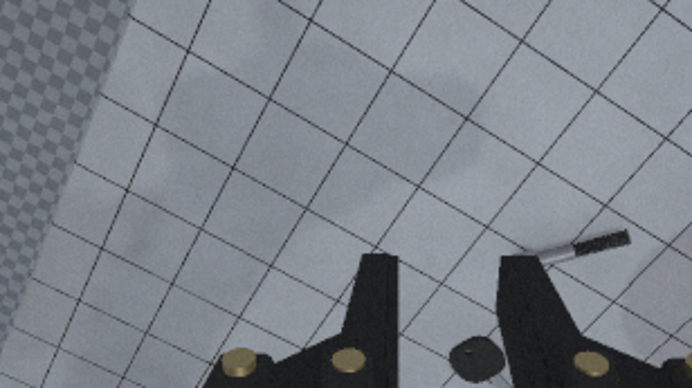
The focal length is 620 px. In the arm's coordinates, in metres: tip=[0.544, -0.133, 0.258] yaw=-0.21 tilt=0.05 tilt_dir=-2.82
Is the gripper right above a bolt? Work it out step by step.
Bolt: at (580, 247)
Going straight down, the gripper lands at: (437, 65)
Error right in the picture: about 0.072 m
Error up in the picture: about -0.085 m
Picture right, in the arm's axes = (cos(yaw), sin(yaw)) = (cos(-0.21), sin(-0.21)) = (0.978, -0.208)
Picture up, in the arm's axes = (-sin(yaw), cos(yaw)) = (0.208, 0.978)
Move = error right * picture right + error up * picture up = 0.072 * (0.978, -0.208) + (-0.085) * (0.208, 0.978) = (0.053, -0.098) m
Target = tip + move = (0.544, -0.133) + (0.053, -0.098) = (0.597, -0.231) m
Distance to move = sqrt(0.053^2 + (-0.098)^2) = 0.111 m
Lined up (within 0.02 m)? 0.111 >= 0.02, so no
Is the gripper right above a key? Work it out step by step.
Key: at (481, 364)
Going straight down, the gripper lands at: (437, 65)
Error right in the picture: about 0.031 m
Error up in the picture: about -0.163 m
Picture right, in the arm's axes = (cos(yaw), sin(yaw)) = (cos(-0.21), sin(-0.21)) = (0.978, -0.208)
Picture up, in the arm's axes = (-sin(yaw), cos(yaw)) = (0.208, 0.978)
Move = error right * picture right + error up * picture up = 0.031 * (0.978, -0.208) + (-0.163) * (0.208, 0.978) = (-0.004, -0.166) m
Target = tip + move = (0.544, -0.133) + (-0.004, -0.166) = (0.540, -0.299) m
Distance to move = sqrt((-0.004)^2 + (-0.166)^2) = 0.166 m
Lined up (within 0.02 m)? 0.166 >= 0.02, so no
